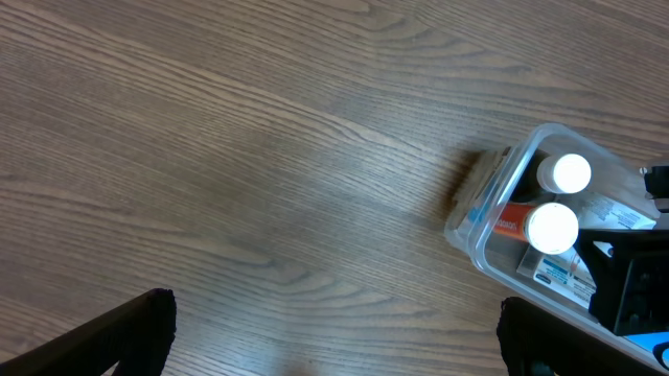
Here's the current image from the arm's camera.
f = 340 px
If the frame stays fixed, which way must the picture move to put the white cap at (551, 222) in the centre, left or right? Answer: Left.
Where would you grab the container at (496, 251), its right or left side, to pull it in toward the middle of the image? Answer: Left.
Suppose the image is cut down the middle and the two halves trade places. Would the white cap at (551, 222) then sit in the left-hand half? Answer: Yes.
